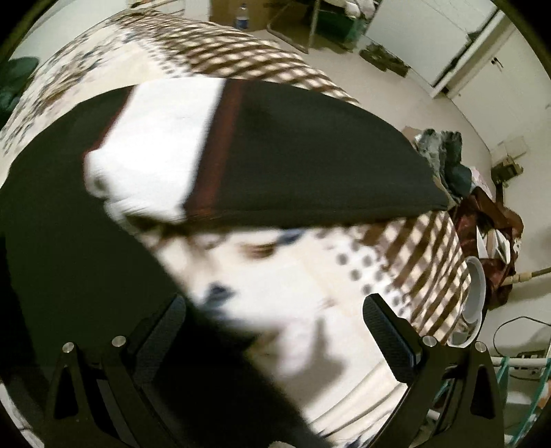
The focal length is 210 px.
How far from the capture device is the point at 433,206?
25.2cm

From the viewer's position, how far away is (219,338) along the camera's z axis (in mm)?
146

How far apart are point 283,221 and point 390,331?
129mm

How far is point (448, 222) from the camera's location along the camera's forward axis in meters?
0.273

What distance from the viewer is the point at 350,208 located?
204mm

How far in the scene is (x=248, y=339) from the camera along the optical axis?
153 millimetres

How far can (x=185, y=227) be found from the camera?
170 mm

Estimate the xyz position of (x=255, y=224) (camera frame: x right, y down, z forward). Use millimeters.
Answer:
(-16, -10, 181)

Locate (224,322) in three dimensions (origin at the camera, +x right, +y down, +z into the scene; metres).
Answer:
(-0.039, 0.068, 0.152)

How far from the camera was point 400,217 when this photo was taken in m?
0.235

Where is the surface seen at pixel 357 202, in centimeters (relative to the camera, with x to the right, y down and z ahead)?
(8.6, -3.4, 20.6)

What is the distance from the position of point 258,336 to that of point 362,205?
0.534 ft

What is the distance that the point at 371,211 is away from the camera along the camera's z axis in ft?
0.697

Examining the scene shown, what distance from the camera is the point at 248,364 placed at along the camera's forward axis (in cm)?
14.5
